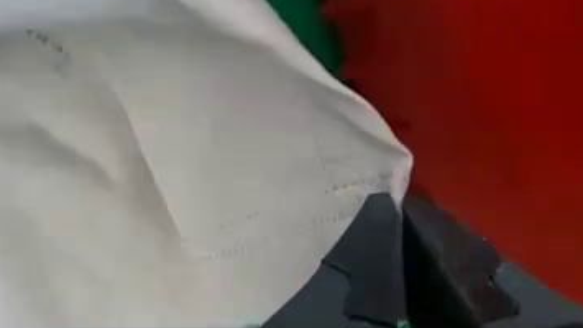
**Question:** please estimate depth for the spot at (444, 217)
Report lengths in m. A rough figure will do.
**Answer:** 0.09 m.

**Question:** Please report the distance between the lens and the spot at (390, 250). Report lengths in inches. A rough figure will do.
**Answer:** 3 in.

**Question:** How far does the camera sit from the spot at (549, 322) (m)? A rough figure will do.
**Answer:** 0.06 m.

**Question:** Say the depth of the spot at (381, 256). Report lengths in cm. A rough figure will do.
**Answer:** 8 cm.

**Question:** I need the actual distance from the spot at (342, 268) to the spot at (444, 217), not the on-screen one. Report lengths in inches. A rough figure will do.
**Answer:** 1 in.

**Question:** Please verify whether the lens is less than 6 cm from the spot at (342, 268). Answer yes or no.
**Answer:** No.

